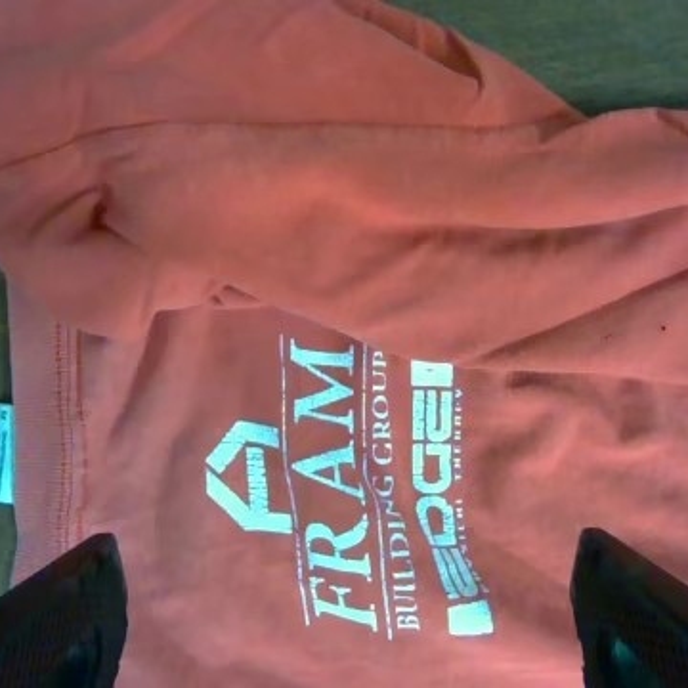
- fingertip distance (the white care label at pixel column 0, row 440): 168 mm
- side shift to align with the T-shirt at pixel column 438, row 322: 29 mm right
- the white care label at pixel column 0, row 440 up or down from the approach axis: down
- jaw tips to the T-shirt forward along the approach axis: 122 mm
